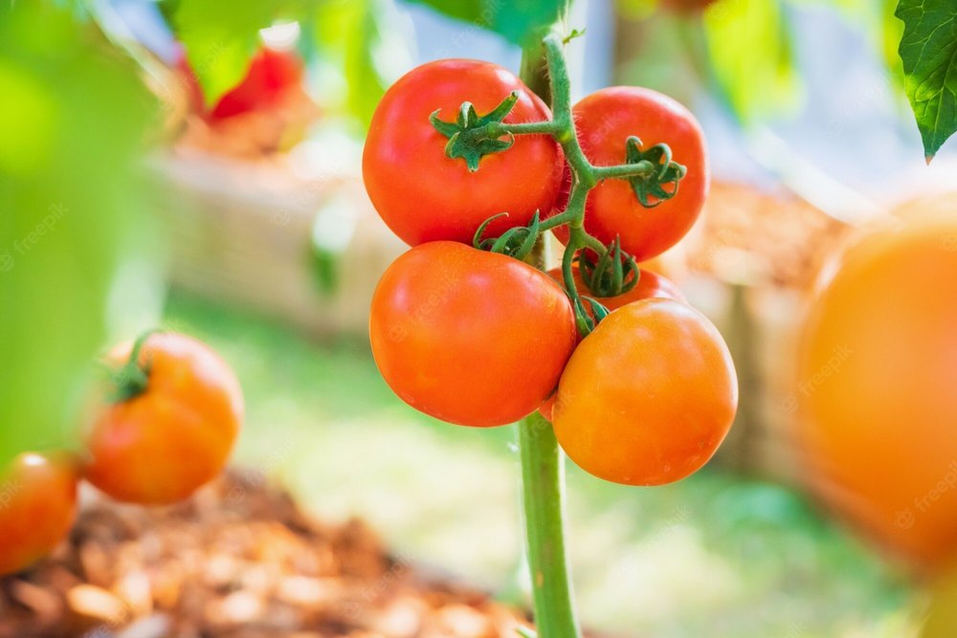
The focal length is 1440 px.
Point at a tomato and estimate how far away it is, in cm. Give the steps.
Position in the image: (469, 333)
Edge pixels: (373, 302), (565, 362)
Size in the image = √((565 − 373)² + (362 − 302)²) = 201 px
Actual size ≈ 6.4 cm
Distance from the camera = focal length × actual size / size in the image = 1440 × 6.4 / 201 = 45.9 cm
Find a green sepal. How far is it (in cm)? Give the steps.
Position in the image: (475, 132)
Edge pixels: (445, 144), (518, 99)
Size in the image = √((518 − 445)² + (144 − 99)²) = 86 px
Actual size ≈ 2.7 cm
Distance from the camera = focal length × actual size / size in the image = 1440 × 2.7 / 86 = 45.2 cm
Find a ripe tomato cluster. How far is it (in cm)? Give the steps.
Position in the image: (521, 312)
Edge pixels: (420, 68), (678, 478)
Size in the image = √((678 − 420)² + (478 − 68)²) = 484 px
Actual size ≈ 15.7 cm
Distance from the camera = focal length × actual size / size in the image = 1440 × 15.7 / 484 = 46.7 cm
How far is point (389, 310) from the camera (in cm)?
46.7
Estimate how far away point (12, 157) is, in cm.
27.8
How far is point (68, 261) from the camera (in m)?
0.28
